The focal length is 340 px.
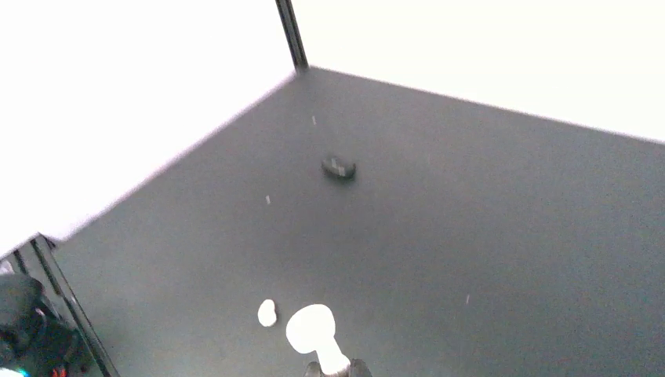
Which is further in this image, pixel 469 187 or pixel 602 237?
pixel 469 187

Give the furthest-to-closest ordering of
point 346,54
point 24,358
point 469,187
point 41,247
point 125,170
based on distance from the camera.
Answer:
point 346,54, point 125,170, point 41,247, point 469,187, point 24,358

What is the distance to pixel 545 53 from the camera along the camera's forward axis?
1.786ft

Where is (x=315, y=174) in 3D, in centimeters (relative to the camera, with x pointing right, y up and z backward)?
(-2.3, 2.7, -60.9)

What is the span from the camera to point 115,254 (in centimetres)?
57.4

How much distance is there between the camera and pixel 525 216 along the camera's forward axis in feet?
1.512

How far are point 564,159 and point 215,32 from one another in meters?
0.734

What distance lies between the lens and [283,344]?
409mm

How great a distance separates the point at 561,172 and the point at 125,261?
2.294ft

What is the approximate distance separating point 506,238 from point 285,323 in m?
0.307

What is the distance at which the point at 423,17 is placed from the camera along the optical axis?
25.24 inches

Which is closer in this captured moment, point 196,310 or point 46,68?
point 196,310

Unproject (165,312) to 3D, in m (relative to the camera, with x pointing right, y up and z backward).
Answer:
(-0.229, -0.172, -0.472)

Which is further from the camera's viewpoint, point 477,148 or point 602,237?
point 477,148

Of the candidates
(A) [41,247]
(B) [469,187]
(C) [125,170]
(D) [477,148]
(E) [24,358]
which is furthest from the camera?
(C) [125,170]

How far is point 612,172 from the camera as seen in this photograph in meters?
0.482

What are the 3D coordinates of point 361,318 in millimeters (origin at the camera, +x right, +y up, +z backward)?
(39, -156, -411)

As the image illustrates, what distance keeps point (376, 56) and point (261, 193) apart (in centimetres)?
42.6

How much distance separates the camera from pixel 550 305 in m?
0.376

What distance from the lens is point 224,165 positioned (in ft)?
2.253

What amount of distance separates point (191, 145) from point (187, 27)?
0.265 metres

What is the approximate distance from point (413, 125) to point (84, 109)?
626 mm

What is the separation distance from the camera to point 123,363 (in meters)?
0.433
